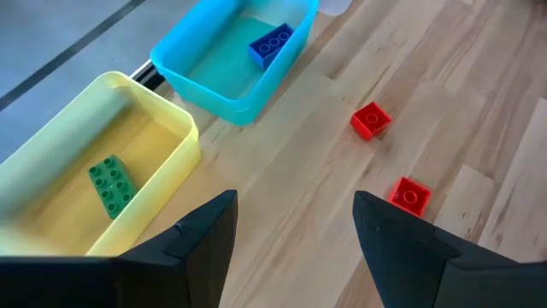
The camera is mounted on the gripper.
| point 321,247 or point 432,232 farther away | Point 321,247 |
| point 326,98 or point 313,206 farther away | Point 326,98 |
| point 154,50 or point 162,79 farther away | Point 162,79 |
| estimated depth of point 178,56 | 33.0 cm |
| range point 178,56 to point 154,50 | 3.6 cm |
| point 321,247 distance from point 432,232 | 21.7 cm |
